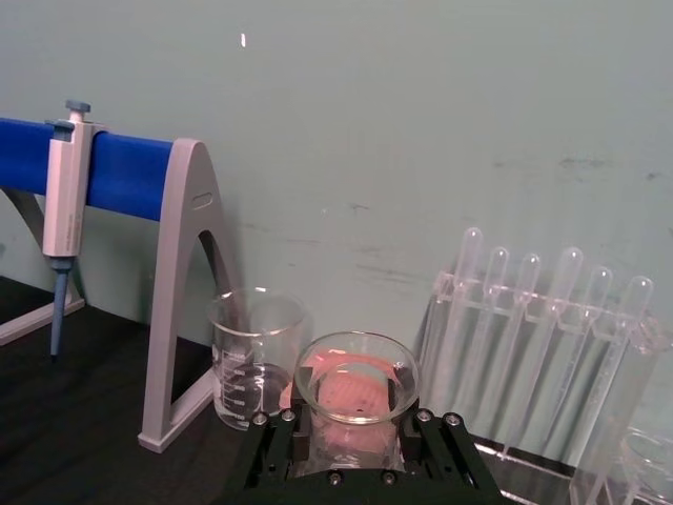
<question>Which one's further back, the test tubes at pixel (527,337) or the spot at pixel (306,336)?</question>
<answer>spot at pixel (306,336)</answer>
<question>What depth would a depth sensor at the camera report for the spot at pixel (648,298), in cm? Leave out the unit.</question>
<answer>32.7</answer>
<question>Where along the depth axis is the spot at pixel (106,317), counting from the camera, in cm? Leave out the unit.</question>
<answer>57.7</answer>
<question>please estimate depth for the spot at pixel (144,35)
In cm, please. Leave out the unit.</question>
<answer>43.0</answer>
